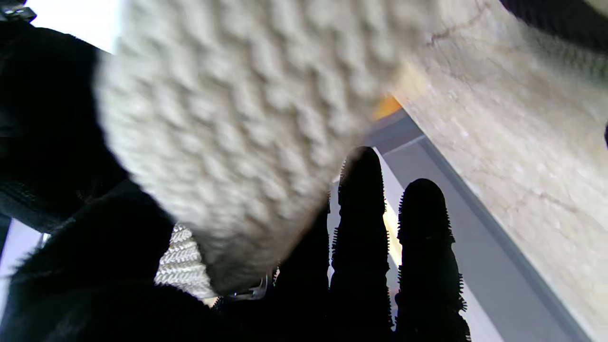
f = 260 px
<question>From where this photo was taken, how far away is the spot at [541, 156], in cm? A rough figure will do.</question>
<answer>21</answer>
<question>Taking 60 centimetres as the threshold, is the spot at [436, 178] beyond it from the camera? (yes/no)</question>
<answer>No.</answer>
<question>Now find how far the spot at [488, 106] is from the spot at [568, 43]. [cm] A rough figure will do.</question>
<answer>11</answer>
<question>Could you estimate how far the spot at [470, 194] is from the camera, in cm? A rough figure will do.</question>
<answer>39</answer>
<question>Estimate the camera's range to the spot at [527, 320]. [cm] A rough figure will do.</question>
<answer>31</answer>
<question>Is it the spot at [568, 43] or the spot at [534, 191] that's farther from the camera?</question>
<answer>spot at [534, 191]</answer>
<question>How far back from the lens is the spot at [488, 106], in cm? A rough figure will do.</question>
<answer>24</answer>
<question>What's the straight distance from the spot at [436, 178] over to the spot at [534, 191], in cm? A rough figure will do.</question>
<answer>18</answer>
